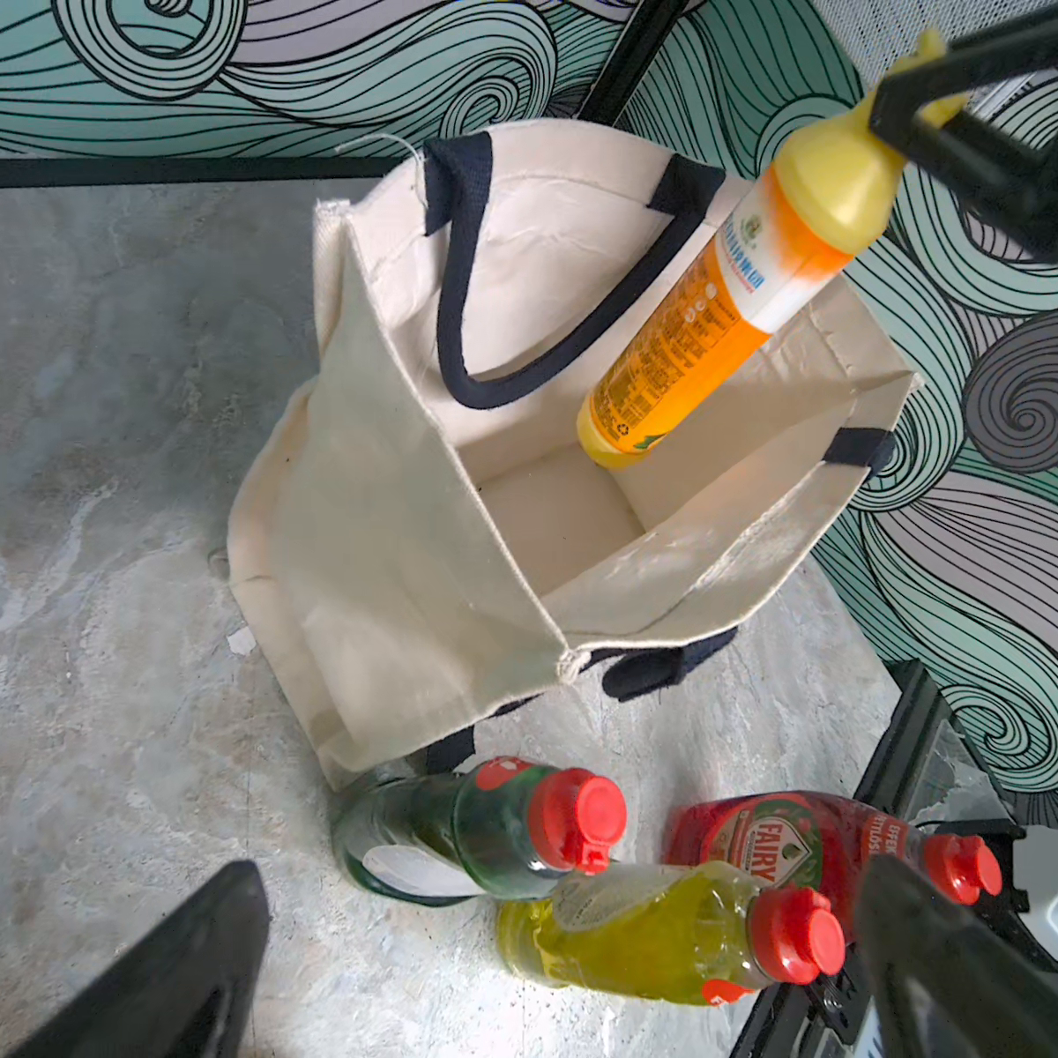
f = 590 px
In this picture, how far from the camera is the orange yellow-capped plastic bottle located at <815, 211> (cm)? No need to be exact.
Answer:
Roughly 24 cm.
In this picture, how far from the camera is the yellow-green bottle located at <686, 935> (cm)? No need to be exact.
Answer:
Roughly 26 cm.
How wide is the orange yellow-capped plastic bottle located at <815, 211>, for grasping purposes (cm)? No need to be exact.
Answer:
Probably around 5 cm.
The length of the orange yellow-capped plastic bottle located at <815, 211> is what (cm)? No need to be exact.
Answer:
About 21 cm, I think.
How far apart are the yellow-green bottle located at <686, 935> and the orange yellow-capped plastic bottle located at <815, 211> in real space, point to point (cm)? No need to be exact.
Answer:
29 cm
